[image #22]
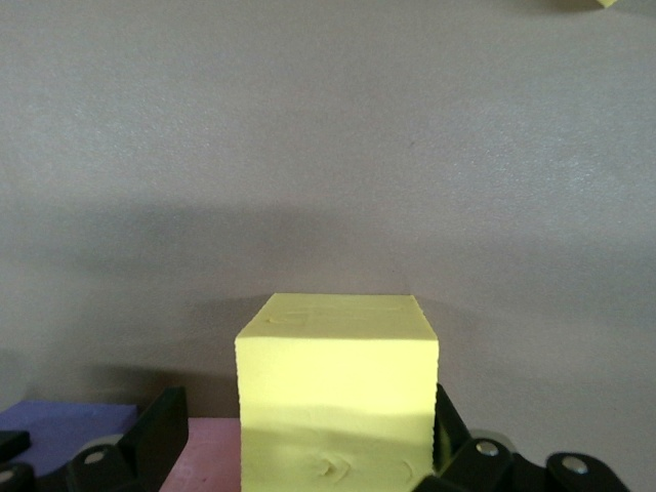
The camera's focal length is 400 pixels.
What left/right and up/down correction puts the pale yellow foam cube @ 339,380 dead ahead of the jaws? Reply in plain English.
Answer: To center the pale yellow foam cube @ 339,380 on the tool axis, the gripper moves 1.3 cm to the right and 2.5 cm up.
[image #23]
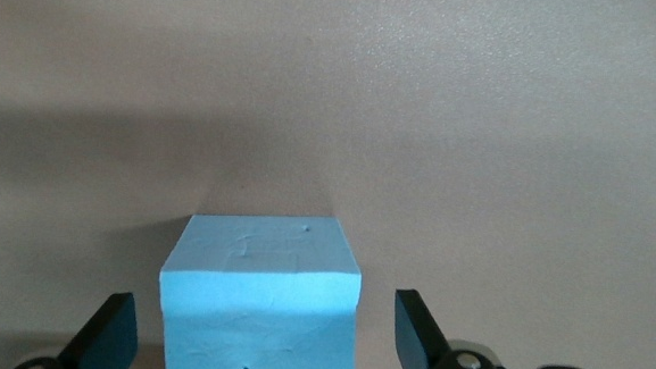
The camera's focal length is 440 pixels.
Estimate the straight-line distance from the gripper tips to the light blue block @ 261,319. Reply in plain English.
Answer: Distance from the fingertips to the light blue block @ 261,319: 3.9 cm.
